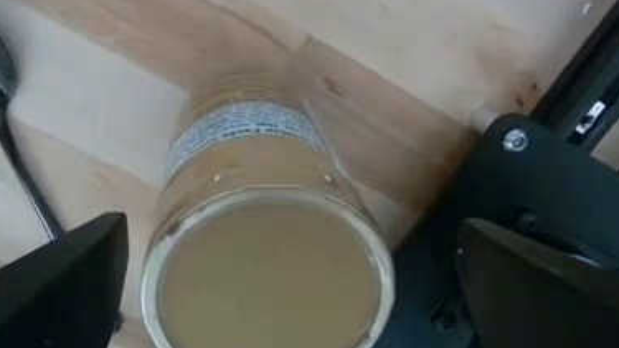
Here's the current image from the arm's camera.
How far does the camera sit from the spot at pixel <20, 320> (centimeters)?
Looks like 6.3 cm.
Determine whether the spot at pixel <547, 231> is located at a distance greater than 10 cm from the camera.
yes
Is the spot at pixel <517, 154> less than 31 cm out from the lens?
yes
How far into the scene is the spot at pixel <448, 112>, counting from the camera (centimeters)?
Around 23.3 cm.
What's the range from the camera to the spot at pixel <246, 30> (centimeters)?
Approximately 20.6 cm.
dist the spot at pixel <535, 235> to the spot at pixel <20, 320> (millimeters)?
approx 212 mm
